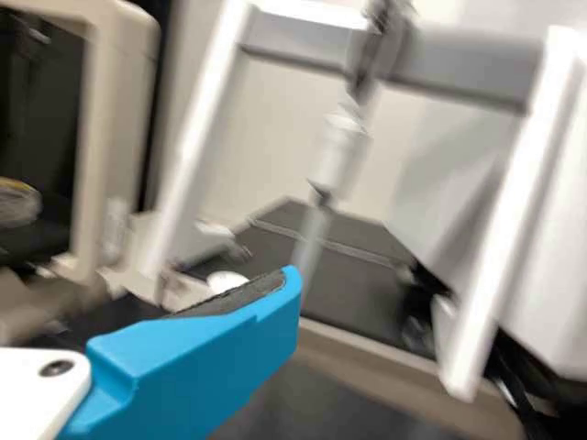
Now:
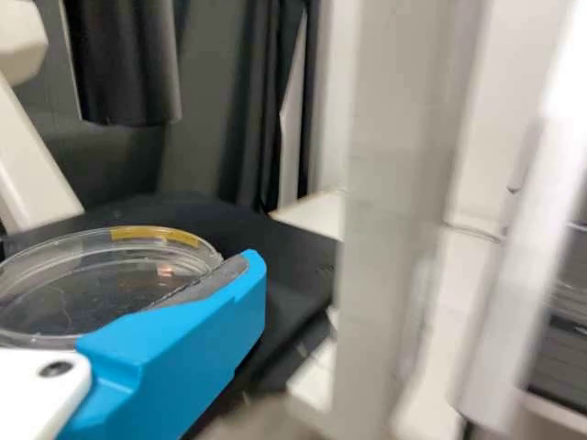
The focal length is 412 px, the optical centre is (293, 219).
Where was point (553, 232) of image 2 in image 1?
[168, 219]
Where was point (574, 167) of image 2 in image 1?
[174, 192]
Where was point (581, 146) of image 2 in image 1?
[175, 184]
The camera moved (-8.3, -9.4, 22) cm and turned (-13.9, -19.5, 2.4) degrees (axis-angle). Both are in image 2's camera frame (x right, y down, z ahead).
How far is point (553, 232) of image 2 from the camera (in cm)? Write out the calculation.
Match in image 1: (168, 219)
Lens distortion: small
With the camera's turn undone = (168, 219) rotated by (13.9, 19.5, -2.4) degrees = (309, 121)
Disparity in x = 309 - 553 = -244 px
Pixels from centre = 309 - 293 = 16 px
Depth = (focal length × move right - pixels from centre × move ahead) / disparity = (412 × (-8.3) - 16 × 22) / (-244) = (-3419.6 - 352) / (-244) = -3771.6 / (-244) = 15.5 cm
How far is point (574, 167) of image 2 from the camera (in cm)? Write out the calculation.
Match in image 1: (174, 192)
Lens distortion: small
With the camera's turn undone = (174, 192) rotated by (13.9, 19.5, -2.4) degrees = (313, 92)
Disparity in x = 313 - 574 = -261 px
Pixels from centre = 313 - 293 = 20 px
Depth = (focal length × move right - pixels from centre × move ahead) / disparity = (412 × (-8.3) - 20 × 22) / (-261) = (-3419.6 - 440) / (-261) = -3859.6 / (-261) = 14.8 cm
